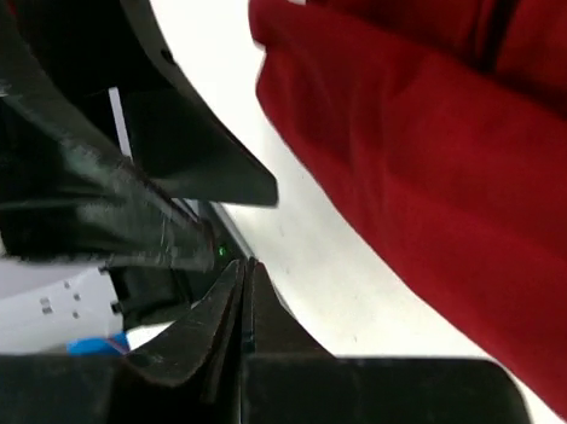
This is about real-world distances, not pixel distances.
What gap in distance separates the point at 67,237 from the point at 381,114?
12.5cm

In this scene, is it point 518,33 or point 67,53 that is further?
point 67,53

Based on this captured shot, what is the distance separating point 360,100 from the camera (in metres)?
0.188

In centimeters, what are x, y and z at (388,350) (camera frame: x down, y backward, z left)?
(9.1, -31.3, -6.8)

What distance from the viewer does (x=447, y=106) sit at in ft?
0.496

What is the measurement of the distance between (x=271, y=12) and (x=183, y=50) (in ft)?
0.979

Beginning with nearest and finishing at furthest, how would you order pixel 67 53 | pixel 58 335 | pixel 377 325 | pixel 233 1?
pixel 67 53 < pixel 377 325 < pixel 233 1 < pixel 58 335

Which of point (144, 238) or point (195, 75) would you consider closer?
point (144, 238)

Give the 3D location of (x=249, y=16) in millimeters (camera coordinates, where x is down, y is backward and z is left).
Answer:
(-112, -270, 19)

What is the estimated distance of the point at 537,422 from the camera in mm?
210

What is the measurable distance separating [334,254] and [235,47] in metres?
0.183

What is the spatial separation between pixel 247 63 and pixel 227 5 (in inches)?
1.90

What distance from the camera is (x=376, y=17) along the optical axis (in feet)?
0.674

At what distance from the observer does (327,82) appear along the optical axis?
0.718 ft

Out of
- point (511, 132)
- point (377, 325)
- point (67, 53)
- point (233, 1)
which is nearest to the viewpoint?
point (511, 132)

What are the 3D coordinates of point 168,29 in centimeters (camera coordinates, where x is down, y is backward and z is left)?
(-21.0, -54.1, 13.3)

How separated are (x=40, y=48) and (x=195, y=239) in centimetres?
10.2

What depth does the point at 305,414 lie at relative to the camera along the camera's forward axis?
0.103 feet

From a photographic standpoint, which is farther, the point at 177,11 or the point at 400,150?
the point at 177,11

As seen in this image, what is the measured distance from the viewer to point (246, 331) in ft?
0.291

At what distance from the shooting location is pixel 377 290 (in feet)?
0.986

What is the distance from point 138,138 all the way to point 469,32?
14.4 centimetres

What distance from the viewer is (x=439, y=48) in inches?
7.08
